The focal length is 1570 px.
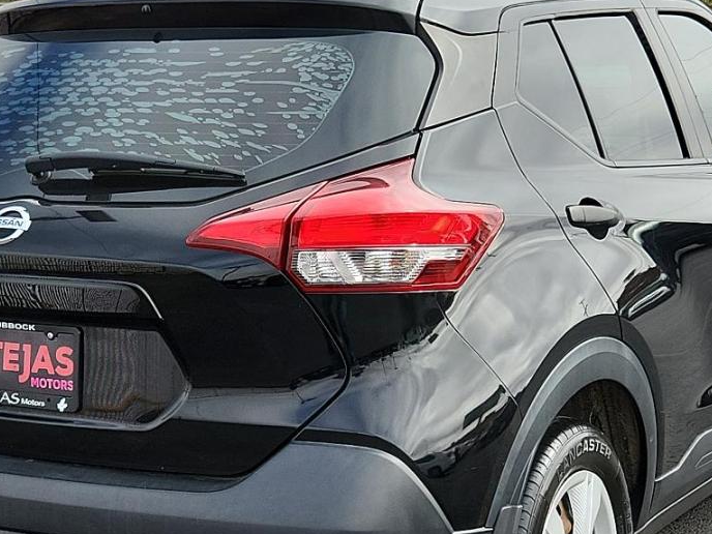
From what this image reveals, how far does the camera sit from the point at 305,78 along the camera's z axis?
3237mm

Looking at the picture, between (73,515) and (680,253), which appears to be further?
(680,253)

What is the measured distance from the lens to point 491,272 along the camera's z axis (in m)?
3.18

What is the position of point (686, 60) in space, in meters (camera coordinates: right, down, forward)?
(0.95, -0.59, 4.53)

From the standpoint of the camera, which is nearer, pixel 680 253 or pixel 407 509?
pixel 407 509

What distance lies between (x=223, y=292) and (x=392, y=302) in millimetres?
327

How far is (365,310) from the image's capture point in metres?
2.99

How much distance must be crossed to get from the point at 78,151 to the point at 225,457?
0.74 meters

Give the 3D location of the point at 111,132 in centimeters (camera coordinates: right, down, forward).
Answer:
(-51, -28, 327)

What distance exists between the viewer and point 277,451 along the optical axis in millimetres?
2985

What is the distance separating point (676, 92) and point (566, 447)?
140 cm

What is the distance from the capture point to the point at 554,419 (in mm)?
3351

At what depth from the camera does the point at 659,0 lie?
178 inches

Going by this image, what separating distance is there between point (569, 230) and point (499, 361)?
48 cm

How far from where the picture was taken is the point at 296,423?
117 inches

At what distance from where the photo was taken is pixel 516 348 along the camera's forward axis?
10.5ft

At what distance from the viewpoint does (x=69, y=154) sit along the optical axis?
3.28 metres

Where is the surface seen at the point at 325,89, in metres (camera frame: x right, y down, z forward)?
(-0.06, -0.36, 3.21)

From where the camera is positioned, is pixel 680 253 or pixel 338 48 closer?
pixel 338 48

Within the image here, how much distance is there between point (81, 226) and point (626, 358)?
52.3 inches

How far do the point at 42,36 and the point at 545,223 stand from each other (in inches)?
48.1
